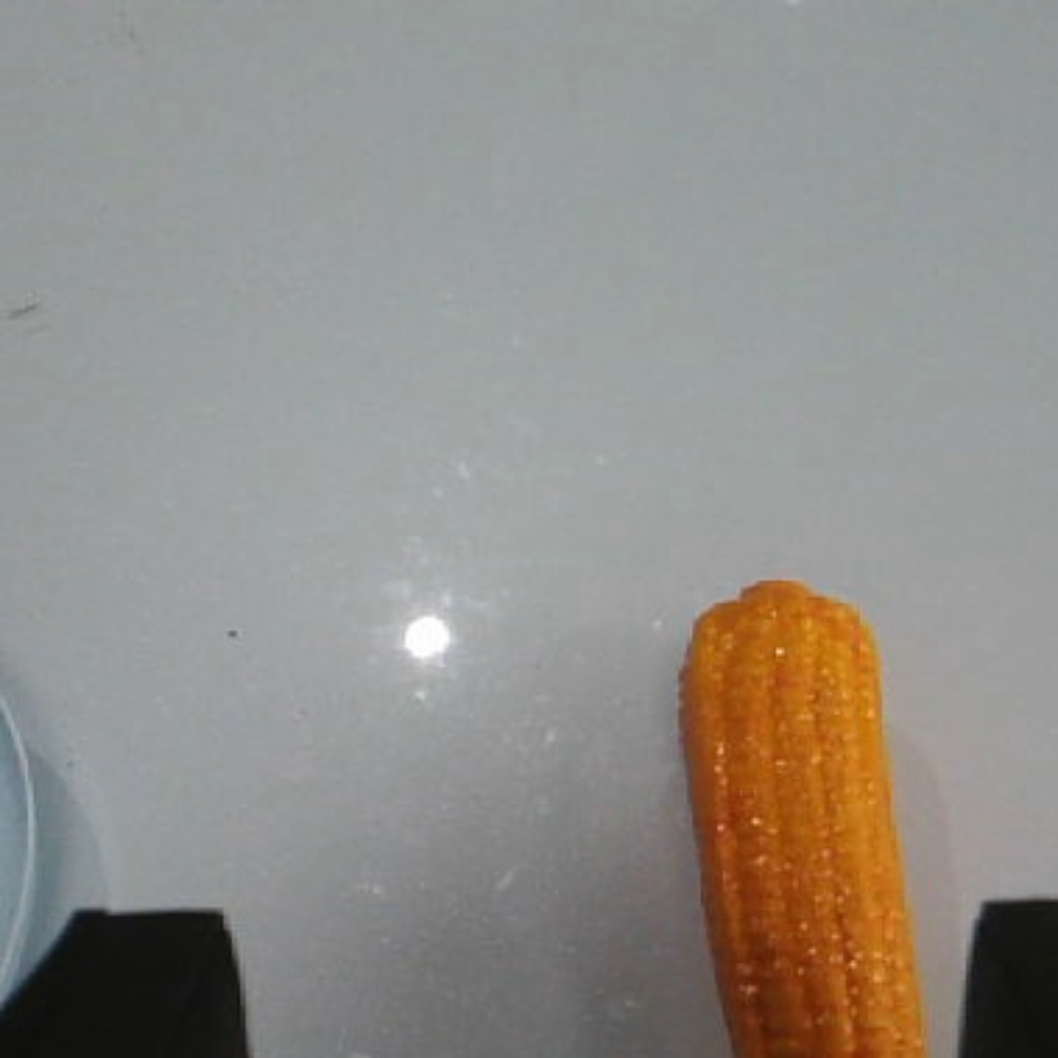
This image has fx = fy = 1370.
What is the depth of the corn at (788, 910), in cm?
28.2
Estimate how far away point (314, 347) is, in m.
0.435
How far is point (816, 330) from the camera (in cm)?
40.5
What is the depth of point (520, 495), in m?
0.394
